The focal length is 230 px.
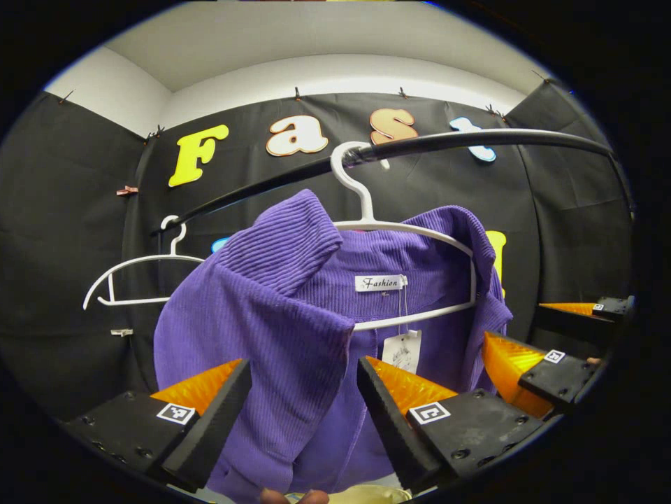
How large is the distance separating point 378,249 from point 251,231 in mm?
129

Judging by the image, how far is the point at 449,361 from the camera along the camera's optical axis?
20.4 centimetres

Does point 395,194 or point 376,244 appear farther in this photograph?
point 395,194

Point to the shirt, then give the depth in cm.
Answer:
[277, 314], 13.2 cm

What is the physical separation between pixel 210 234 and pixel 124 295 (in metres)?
0.559

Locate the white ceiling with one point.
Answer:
(305, 35)

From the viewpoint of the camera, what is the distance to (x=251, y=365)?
137mm

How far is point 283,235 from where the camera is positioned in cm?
14.6

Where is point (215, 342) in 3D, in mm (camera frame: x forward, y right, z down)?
(138, -88, 78)

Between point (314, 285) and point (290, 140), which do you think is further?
point (290, 140)

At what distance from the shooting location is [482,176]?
2.379ft

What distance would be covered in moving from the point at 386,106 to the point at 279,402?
3.712 feet

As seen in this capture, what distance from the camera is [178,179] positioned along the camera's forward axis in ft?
2.390

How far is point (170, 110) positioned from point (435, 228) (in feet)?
5.263

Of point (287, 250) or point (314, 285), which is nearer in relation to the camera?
point (287, 250)

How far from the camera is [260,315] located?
0.135 metres

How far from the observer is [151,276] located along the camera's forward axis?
26.98 inches

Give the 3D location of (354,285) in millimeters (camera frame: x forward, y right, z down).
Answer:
(200, 18, 35)

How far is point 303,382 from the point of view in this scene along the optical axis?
0.134 meters
